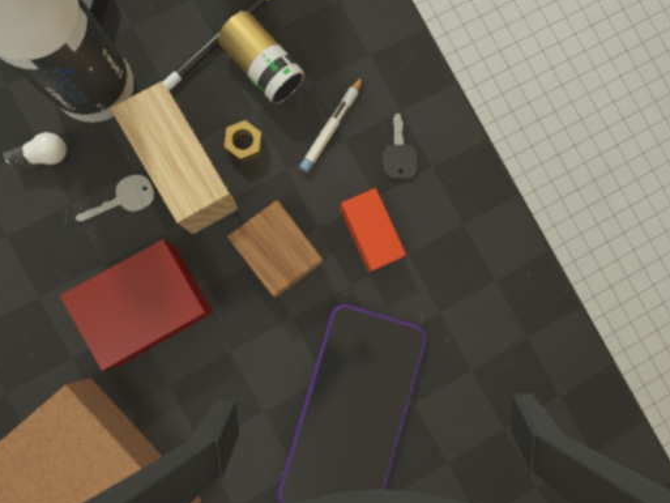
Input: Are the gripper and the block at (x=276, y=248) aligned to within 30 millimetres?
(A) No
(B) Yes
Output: (A)
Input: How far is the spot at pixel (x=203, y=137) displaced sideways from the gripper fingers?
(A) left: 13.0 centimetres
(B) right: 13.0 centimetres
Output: (A)
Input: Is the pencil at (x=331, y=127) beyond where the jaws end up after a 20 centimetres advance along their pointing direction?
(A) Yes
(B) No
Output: (A)
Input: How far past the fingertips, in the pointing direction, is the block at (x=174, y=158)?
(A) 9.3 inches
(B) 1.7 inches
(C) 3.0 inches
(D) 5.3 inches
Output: (A)
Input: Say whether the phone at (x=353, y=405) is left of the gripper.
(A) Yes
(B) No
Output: (A)
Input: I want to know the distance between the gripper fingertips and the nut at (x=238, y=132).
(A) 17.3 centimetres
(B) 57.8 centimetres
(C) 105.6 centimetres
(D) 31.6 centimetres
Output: (D)
